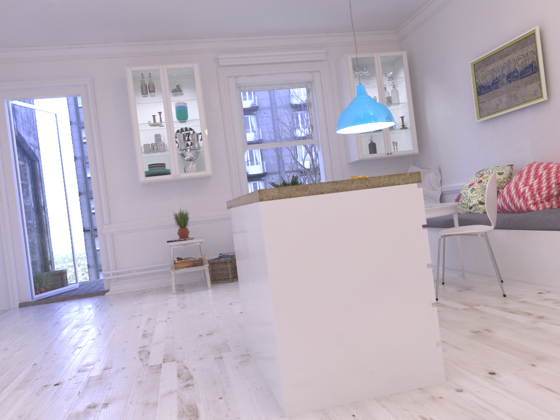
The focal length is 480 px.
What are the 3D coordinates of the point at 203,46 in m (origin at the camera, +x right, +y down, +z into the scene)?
(-0.95, -2.01, 5.99)

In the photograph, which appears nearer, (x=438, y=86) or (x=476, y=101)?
(x=476, y=101)

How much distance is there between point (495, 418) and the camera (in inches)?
62.3

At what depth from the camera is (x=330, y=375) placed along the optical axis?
1821mm

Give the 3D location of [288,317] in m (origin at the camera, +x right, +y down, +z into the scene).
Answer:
(0.03, 0.40, 1.79)

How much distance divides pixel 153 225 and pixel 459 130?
3710mm

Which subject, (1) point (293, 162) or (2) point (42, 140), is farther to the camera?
(1) point (293, 162)

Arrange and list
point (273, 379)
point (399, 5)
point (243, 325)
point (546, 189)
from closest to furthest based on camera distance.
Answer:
point (273, 379) < point (243, 325) < point (546, 189) < point (399, 5)

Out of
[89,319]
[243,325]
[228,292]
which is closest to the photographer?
[243,325]

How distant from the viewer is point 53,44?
18.1 feet

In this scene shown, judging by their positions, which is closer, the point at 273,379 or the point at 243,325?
the point at 273,379

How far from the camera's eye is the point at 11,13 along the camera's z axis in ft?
15.3

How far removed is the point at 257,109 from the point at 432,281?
473 centimetres

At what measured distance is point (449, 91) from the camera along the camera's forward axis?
5556mm

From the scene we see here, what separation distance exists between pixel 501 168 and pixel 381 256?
319 centimetres

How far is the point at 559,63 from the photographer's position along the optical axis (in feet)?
13.1

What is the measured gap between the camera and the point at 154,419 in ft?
6.25

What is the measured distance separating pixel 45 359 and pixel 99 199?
2975mm

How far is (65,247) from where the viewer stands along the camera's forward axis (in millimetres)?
6452

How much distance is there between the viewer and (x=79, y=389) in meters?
2.38

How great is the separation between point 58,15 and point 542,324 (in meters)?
4.93

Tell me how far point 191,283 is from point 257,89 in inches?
102

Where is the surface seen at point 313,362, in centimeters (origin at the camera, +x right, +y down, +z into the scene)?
(12, 57, 181)
